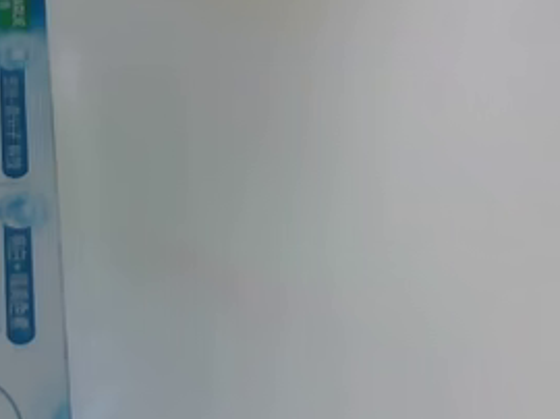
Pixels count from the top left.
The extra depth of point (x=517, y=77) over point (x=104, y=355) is 95 millimetres.
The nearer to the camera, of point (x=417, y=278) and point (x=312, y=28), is point (x=417, y=278).
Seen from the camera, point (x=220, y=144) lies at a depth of 451 millimetres.
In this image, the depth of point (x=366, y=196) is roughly 443 millimetres.
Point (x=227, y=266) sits 418 millimetres from the camera.
